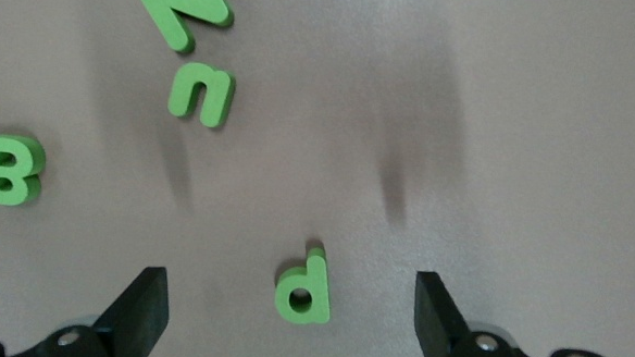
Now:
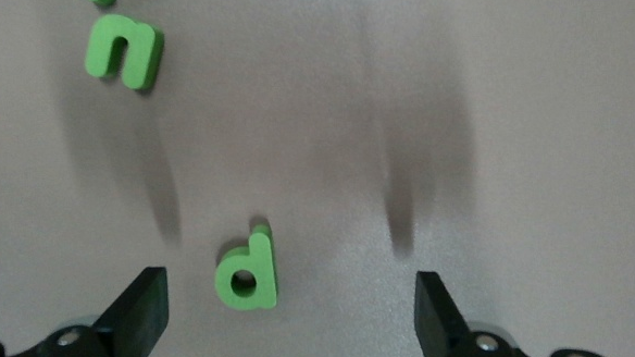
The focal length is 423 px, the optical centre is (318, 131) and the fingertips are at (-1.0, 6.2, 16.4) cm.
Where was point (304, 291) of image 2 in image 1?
[353, 308]
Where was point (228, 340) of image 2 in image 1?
[283, 351]
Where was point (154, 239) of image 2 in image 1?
[220, 259]
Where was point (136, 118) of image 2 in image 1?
[208, 151]
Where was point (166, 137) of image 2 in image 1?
[234, 168]
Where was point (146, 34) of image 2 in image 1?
[222, 79]
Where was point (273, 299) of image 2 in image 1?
[326, 315]
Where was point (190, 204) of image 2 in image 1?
[254, 228]
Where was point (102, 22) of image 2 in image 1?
[185, 69]
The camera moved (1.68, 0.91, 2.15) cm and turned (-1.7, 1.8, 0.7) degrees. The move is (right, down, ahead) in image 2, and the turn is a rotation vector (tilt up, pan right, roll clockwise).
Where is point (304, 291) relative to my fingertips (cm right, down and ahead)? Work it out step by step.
Match in image 1: (353, 308)
Lens distortion: small
Corrected for the turn = (353, 308) rotated by (1.7, -1.8, -0.7) degrees = (341, 293)
Parallax in x = 341 - 304 = 37 px
Pixels from centre = 341 - 318 = 23 px
Depth = (focal length * move right - pixels from centre * move ahead) / parallax = (423 * 1.68 - 23 * 2.15) / 37 = (710.64 - 49.45) / 37 = 661.19 / 37 = 17.9 cm
Right of the camera = (x - centre x) * depth / focal length = (304 - 318) * 17.9 / 423 = -0.6 cm
Down from the camera = (y - centre y) * depth / focal length = (291 - 131) * 17.9 / 423 = 6.8 cm
Offset = (right, down, depth) - fingertips = (-0.6, 6.8, 17.9) - (-1.0, 6.2, 16.4) = (0.4, 0.6, 1.5) cm
Between the fingers? maybe
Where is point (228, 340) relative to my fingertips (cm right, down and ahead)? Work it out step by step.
Match in image 1: (283, 351)
Lens distortion: small
Corrected for the turn = (283, 351) rotated by (1.7, -1.8, -0.7) degrees = (273, 336)
Parallax in x = 273 - 228 = 45 px
Pixels from centre = 273 - 318 = -45 px
Depth = (focal length * move right - pixels from centre * move ahead) / parallax = (423 * 1.68 - (-45) * 2.15) / 45 = (710.64 - (-96.75)) / 45 = 807.39 / 45 = 17.9 cm
Right of the camera = (x - centre x) * depth / focal length = (228 - 318) * 17.9 / 423 = -3.8 cm
Down from the camera = (y - centre y) * depth / focal length = (340 - 131) * 17.9 / 423 = 8.8 cm
Offset = (right, down, depth) - fingertips = (-3.8, 8.8, 17.9) - (-1.0, 6.2, 16.4) = (-2.8, 2.6, 1.5) cm
Between the fingers? no
